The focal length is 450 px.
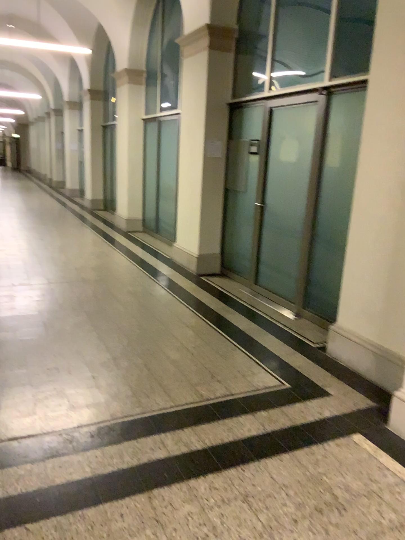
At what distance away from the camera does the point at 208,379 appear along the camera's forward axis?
10.4 ft

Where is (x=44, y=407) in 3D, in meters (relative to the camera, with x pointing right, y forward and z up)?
(-0.96, 2.75, -0.87)

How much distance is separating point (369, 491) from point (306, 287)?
8.23ft

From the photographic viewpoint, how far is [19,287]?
4988mm

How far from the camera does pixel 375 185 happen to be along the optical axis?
124 inches

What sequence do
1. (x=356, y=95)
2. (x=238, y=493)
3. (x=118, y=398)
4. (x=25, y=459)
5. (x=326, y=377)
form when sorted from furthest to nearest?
(x=356, y=95)
(x=326, y=377)
(x=118, y=398)
(x=25, y=459)
(x=238, y=493)

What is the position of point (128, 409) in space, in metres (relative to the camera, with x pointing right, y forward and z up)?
(-0.45, 2.77, -0.89)

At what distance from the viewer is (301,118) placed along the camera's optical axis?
437cm

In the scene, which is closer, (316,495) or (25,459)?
(316,495)

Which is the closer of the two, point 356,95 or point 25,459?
point 25,459

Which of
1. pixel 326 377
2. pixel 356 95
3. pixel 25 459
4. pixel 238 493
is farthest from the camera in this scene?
pixel 356 95

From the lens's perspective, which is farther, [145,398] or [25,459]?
[145,398]

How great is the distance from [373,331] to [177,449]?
66.7 inches

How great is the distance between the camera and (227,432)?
256 centimetres

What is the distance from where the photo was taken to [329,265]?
4.23 m

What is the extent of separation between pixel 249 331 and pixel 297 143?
6.24 feet

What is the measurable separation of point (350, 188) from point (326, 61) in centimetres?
109

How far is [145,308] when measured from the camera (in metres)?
4.70

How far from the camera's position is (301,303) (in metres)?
4.55

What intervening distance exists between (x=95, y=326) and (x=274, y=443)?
2140 mm

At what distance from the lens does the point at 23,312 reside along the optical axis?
4.30 m

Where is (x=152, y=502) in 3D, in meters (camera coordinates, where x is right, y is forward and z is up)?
(-0.22, 2.03, -1.07)

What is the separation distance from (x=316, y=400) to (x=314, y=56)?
3.04m
